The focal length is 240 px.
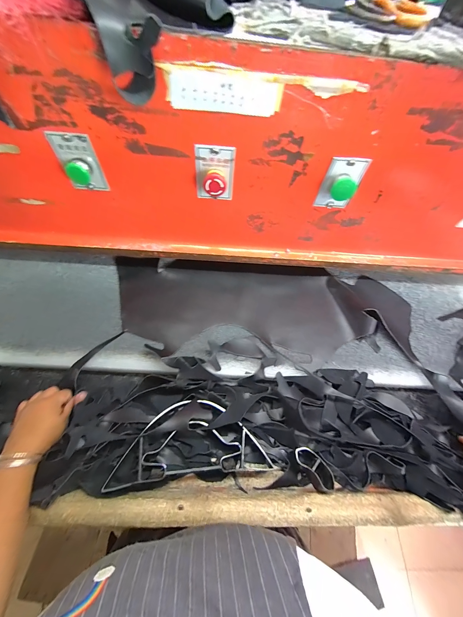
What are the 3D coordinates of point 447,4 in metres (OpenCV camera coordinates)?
(0.284, -0.400, 0.317)

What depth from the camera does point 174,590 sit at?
19.1cm

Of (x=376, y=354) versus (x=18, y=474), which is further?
(x=376, y=354)

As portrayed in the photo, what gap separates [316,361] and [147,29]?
543mm

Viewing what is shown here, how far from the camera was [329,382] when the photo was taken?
1.606 ft

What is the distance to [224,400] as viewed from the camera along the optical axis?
1.525 ft

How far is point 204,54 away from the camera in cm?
27.3

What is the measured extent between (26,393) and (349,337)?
26.44 inches

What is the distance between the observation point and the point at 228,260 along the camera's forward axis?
56.0cm

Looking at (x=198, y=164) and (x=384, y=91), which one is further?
(x=198, y=164)

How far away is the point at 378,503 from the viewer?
1.293ft

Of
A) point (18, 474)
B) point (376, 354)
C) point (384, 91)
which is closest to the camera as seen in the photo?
point (384, 91)

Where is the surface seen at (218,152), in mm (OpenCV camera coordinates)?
(-19, -235, 364)

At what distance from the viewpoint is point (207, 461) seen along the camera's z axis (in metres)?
0.424

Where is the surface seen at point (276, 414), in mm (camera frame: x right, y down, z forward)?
(88, 208, 475)

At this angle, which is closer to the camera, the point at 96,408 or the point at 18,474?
the point at 18,474

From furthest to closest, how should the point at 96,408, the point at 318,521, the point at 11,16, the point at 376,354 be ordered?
the point at 376,354
the point at 96,408
the point at 318,521
the point at 11,16

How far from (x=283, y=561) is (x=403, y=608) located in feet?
5.150

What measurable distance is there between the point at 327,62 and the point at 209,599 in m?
0.527

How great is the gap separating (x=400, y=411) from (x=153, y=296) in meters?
0.571

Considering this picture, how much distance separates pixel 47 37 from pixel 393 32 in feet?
1.247

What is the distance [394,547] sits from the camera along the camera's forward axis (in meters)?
1.179

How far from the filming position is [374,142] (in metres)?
0.351
